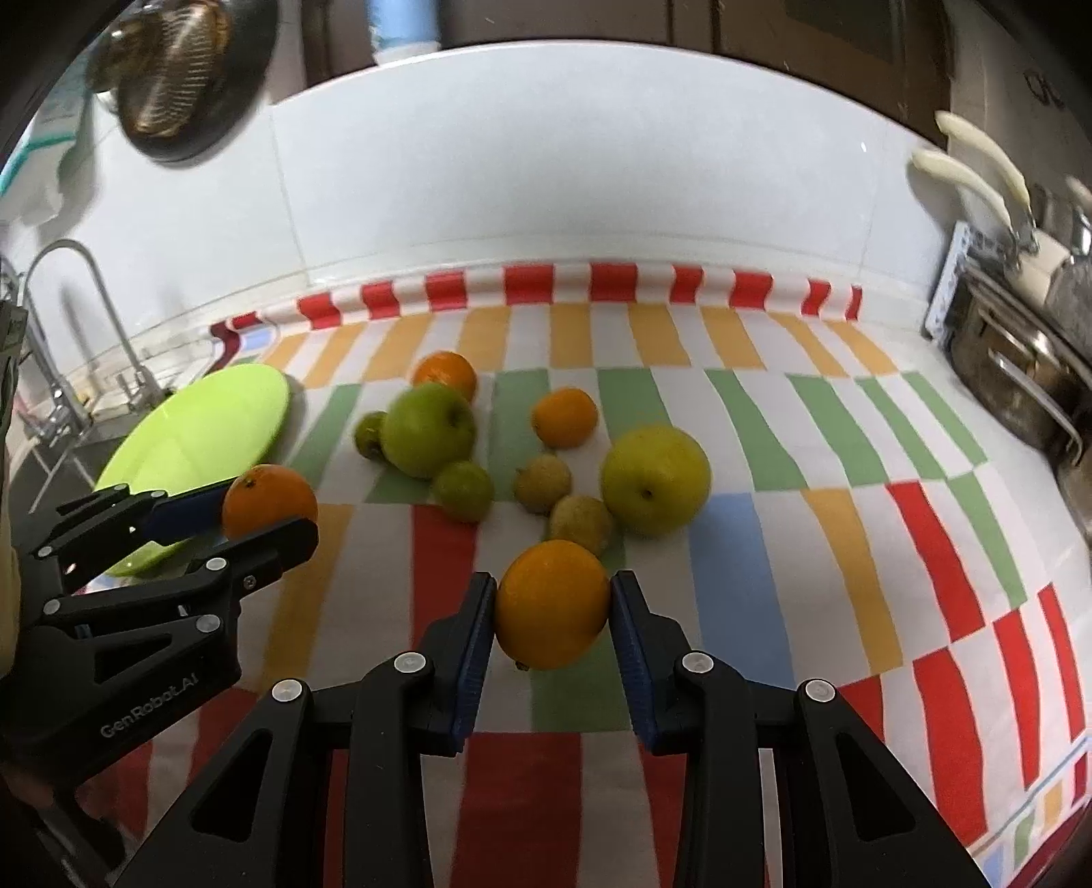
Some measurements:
viewer distance to the striped cloth seen at (858, 547): 17.7 centimetres
the green apple seen at (654, 476) measured width: 4.7 centimetres
